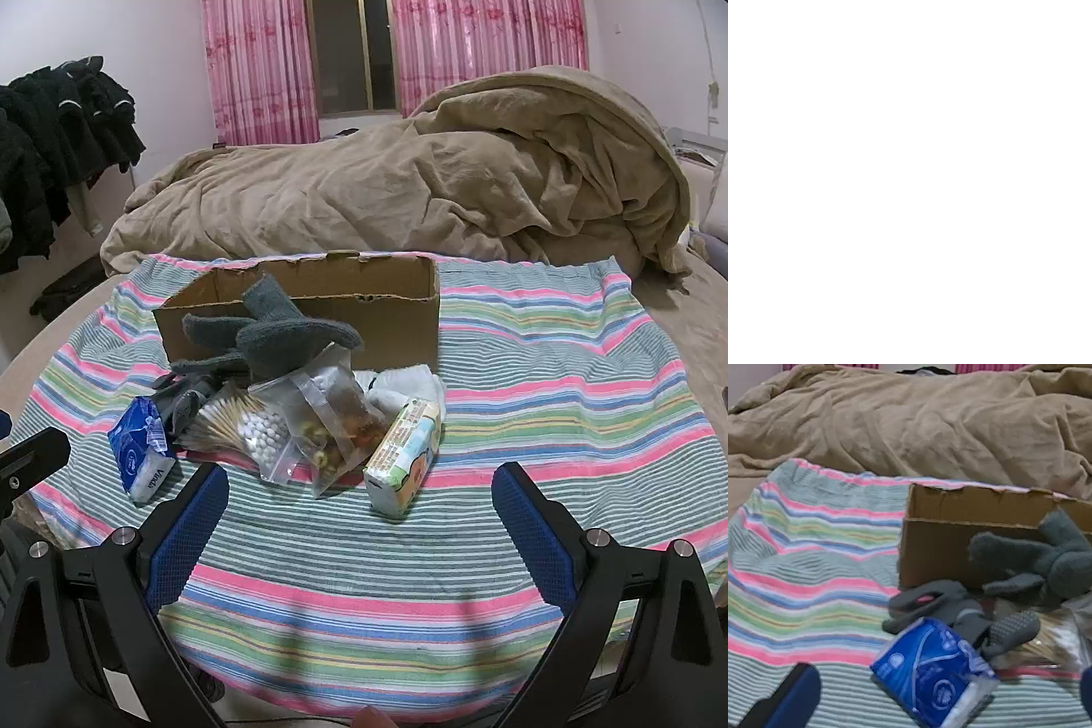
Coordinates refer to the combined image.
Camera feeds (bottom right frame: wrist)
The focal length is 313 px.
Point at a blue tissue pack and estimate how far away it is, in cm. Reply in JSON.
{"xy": [935, 679], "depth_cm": 19.7}
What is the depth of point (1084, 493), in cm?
52.6
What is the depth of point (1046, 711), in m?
0.212
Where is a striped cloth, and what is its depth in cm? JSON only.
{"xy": [787, 577], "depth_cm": 29.9}
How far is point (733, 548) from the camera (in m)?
0.297
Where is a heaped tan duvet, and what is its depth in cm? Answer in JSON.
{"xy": [976, 419], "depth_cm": 51.3}
